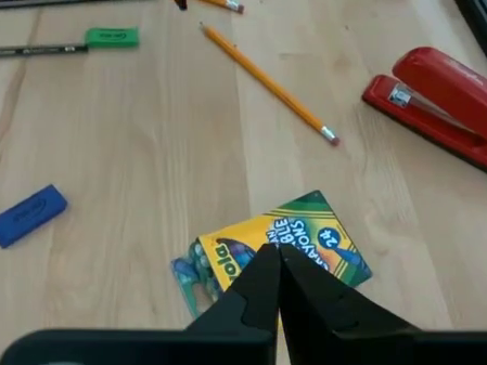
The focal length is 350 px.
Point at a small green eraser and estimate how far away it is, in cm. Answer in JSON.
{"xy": [101, 37], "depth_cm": 33.1}
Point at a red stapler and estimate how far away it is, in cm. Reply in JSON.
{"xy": [446, 102], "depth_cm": 30.1}
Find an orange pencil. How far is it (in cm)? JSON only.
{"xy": [281, 93], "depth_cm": 32.9}
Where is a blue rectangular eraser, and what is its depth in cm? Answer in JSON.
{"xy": [12, 225], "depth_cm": 23.9}
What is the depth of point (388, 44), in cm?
39.5
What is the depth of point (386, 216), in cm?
28.9
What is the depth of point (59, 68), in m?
0.313
